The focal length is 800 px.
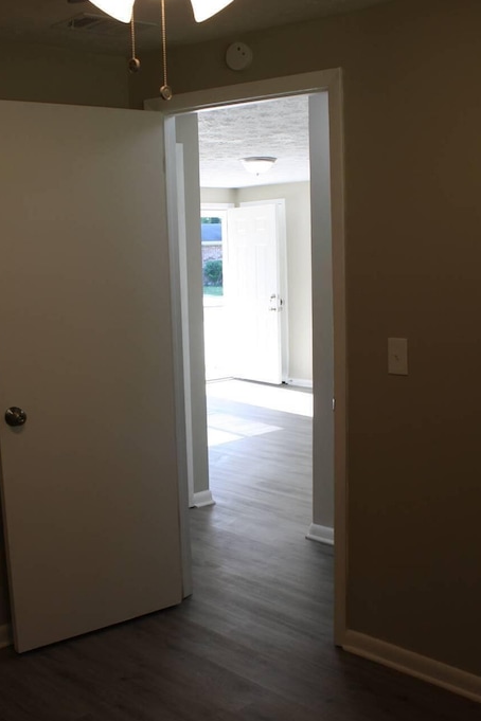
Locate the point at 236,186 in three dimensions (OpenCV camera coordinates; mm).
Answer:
(-47, -2027, 9383)

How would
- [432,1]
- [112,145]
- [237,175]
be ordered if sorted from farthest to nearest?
1. [237,175]
2. [112,145]
3. [432,1]

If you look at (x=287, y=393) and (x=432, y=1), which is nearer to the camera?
(x=432, y=1)

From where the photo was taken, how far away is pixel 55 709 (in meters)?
2.71

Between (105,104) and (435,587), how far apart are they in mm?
2368

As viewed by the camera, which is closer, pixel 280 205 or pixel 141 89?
pixel 141 89

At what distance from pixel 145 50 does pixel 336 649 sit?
256 centimetres

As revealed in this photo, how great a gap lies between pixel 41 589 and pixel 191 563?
0.80 m

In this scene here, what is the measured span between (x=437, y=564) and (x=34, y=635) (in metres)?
1.59

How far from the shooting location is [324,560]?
3981mm

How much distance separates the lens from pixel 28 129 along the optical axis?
2976mm

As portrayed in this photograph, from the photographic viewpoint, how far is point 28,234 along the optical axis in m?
2.99

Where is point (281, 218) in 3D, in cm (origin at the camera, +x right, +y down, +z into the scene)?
(45, -158, 895)

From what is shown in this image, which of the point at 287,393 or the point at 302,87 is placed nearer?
the point at 302,87

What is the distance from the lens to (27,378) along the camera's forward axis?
3.03 m

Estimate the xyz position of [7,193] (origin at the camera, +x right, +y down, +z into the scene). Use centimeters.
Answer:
(-86, -62, 294)

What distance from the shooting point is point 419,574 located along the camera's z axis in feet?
9.52

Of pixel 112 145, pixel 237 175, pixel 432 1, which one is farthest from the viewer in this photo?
pixel 237 175

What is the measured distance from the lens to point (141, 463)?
3.36m

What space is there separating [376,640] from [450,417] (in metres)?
0.94

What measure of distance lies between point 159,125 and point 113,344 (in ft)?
3.02

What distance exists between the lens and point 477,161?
2605 mm

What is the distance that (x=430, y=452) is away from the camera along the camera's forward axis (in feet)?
9.25
